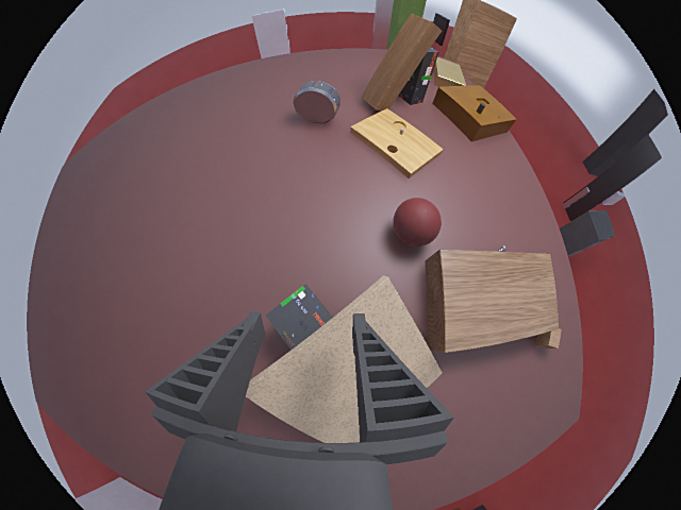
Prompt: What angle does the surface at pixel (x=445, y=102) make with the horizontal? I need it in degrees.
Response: 89

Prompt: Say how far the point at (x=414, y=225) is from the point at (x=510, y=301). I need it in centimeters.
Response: 17.1

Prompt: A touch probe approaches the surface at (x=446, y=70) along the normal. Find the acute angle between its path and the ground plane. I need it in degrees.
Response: 90

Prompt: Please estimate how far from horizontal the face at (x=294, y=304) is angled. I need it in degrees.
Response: 0

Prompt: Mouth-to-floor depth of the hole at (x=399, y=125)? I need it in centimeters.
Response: 0.6

